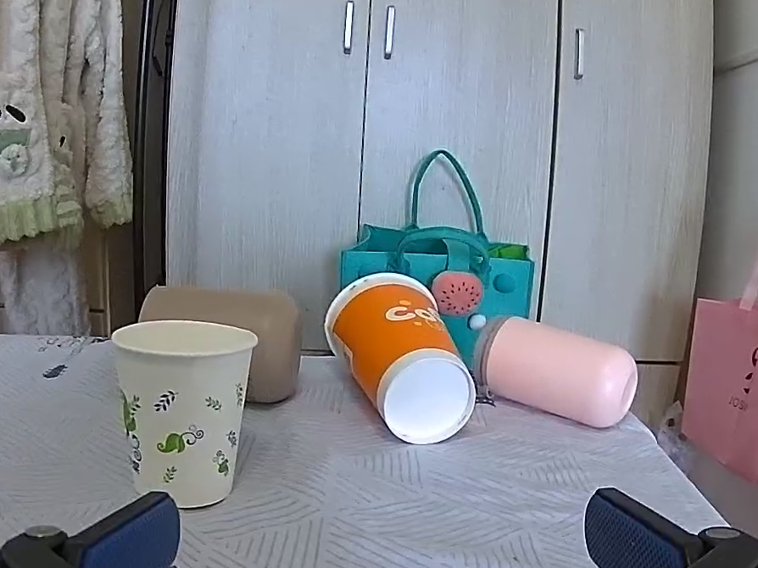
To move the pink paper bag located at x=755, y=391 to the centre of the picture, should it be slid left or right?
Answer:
left
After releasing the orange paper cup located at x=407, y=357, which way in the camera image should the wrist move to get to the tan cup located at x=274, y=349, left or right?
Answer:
left
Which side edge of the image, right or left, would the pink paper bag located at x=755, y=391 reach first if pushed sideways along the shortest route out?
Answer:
right
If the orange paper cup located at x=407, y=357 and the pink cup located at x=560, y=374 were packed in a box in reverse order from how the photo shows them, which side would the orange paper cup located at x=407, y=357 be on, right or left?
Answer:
right
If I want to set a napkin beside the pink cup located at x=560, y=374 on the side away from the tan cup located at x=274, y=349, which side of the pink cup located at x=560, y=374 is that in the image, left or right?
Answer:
right
